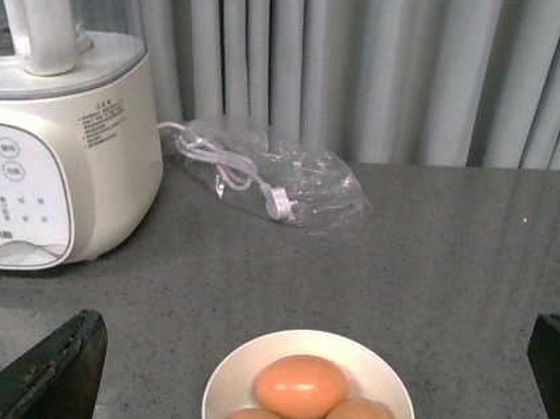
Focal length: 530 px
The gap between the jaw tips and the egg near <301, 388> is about 0.223 metres.
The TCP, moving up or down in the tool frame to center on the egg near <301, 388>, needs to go 0.175 metres down.
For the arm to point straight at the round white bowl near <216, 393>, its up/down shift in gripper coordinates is 0.174 metres down.
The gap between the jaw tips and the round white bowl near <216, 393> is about 0.223 metres.
